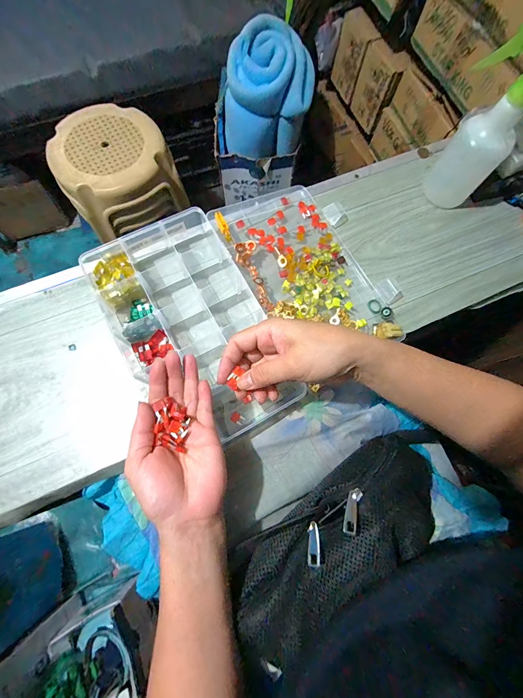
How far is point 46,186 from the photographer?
1155 mm

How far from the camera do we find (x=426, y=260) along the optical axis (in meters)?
0.438

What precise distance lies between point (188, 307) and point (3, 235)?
4.427 ft

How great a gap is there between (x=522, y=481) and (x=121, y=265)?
1.603 ft

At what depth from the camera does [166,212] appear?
0.933 metres

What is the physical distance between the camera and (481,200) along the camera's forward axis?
469mm

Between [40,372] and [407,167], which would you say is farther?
[407,167]

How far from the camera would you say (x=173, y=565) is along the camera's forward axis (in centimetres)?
24.7

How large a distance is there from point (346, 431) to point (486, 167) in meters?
0.395

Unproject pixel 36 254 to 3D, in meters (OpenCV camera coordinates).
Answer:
(-0.954, -0.400, 1.268)

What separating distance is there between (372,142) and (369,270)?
2.236 feet

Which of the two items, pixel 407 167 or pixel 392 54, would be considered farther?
pixel 392 54

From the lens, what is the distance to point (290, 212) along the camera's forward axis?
1.453ft

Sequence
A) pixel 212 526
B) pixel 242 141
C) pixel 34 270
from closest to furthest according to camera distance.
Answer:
pixel 212 526, pixel 242 141, pixel 34 270

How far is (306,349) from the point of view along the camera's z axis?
0.254m

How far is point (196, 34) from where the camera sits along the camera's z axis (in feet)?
3.188

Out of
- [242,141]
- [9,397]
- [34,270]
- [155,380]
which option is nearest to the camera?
[155,380]

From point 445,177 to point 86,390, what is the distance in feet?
1.864

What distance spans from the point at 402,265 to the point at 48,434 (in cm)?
51.3

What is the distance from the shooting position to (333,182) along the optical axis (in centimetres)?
46.7

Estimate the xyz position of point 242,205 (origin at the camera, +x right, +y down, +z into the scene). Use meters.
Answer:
(-0.027, -0.205, 0.429)

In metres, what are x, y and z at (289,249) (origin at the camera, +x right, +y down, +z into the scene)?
(0.039, -0.135, 0.409)

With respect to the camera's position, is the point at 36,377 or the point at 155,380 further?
the point at 36,377
